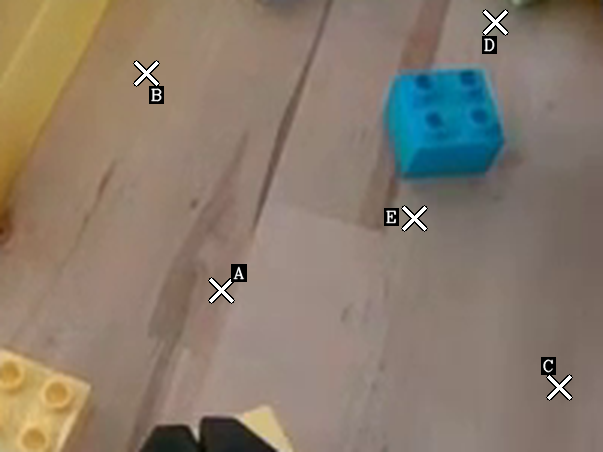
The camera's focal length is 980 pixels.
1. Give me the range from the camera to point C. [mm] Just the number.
337
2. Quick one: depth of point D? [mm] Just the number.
409
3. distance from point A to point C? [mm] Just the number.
114
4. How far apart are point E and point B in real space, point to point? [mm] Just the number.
113
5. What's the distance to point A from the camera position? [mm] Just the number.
334
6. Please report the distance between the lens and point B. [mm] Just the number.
373
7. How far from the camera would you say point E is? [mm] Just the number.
360
